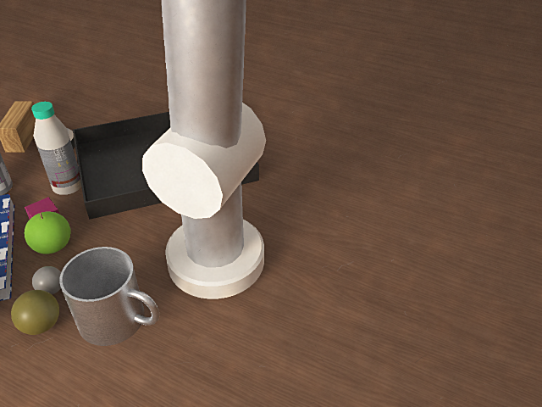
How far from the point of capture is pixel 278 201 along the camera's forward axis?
2.897 ft

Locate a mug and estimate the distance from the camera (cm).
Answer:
[110, 310], 63.5 cm

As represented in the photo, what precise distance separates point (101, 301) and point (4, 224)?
0.290m

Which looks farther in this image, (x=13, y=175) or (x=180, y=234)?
(x=13, y=175)

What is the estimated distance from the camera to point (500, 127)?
1.049 metres

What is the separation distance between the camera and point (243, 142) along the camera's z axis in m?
0.626

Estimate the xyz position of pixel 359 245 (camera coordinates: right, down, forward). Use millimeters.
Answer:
(135, 64, 809)

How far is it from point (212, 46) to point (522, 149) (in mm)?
718

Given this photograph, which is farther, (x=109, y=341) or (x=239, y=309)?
(x=239, y=309)

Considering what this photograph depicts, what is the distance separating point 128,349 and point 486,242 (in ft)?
1.793

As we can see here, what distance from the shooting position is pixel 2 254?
2.492 feet

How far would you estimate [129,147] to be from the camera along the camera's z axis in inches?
38.90

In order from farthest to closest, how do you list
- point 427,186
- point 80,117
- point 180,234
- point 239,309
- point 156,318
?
point 80,117, point 427,186, point 180,234, point 239,309, point 156,318

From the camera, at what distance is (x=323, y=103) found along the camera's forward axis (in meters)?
1.111

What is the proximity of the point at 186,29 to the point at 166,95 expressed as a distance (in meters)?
0.654

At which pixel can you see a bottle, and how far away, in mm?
(55, 150), 833 mm

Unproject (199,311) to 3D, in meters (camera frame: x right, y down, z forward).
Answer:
(-0.097, 0.146, 0.717)

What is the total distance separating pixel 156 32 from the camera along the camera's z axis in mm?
1361

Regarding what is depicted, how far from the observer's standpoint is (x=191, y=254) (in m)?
0.730
